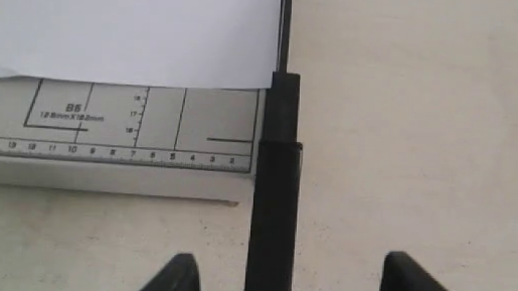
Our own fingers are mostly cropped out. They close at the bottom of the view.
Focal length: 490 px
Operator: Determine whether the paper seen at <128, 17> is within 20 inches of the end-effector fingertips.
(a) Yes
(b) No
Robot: (a)
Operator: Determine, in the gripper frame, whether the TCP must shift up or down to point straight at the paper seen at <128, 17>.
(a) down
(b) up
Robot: (b)
